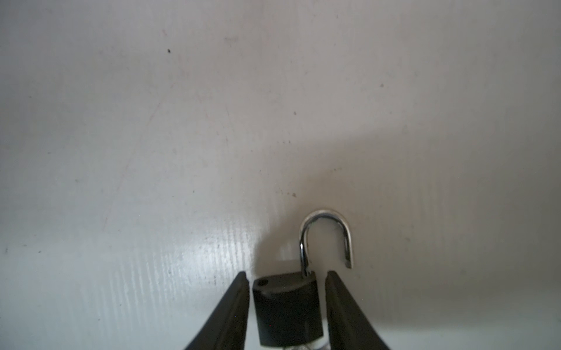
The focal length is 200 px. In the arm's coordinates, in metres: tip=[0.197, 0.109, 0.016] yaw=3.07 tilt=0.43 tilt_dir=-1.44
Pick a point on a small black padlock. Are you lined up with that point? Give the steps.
Small black padlock: pixel (286, 305)
Spot straight below the gripper: (285, 282)
Gap right in the picture ~ 0.000 m
Gap up in the picture ~ -0.005 m
Picture right, in the arm's axes = (cos(yaw), sin(yaw)) = (cos(3.07), sin(3.07)) = (-0.997, 0.072)
Picture up, in the arm's axes = (-sin(yaw), cos(yaw)) = (-0.072, -0.997)
Move = gap right * picture right + gap up * picture up = 0.000 * (-0.997, 0.072) + (-0.005) * (-0.072, -0.997) = (0.000, 0.005) m
Goal = tip + move = (0.197, 0.109) + (0.000, 0.005) = (0.197, 0.114) m
Distance to move = sqrt(0.000**2 + 0.005**2) = 0.005 m
Lined up (within 0.02 m)? 0.005 < 0.02, so yes
